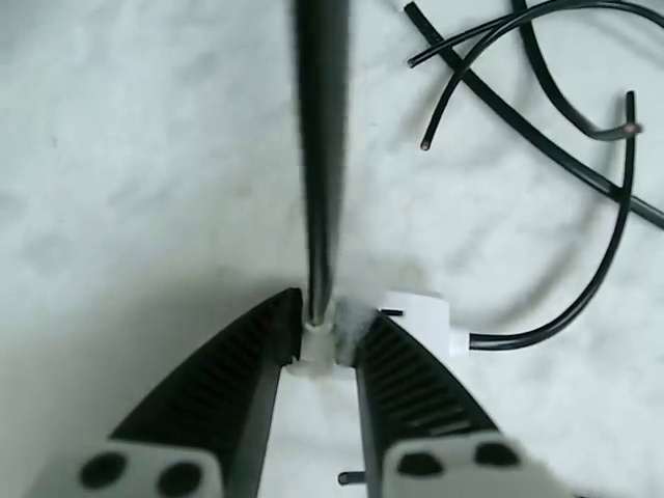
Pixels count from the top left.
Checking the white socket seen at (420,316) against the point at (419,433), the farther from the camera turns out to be the white socket seen at (420,316).
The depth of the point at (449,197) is 17.2 cm.
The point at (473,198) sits 17.3 cm from the camera.
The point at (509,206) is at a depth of 17.3 cm.
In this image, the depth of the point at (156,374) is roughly 15.7 cm.
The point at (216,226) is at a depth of 16.4 cm.
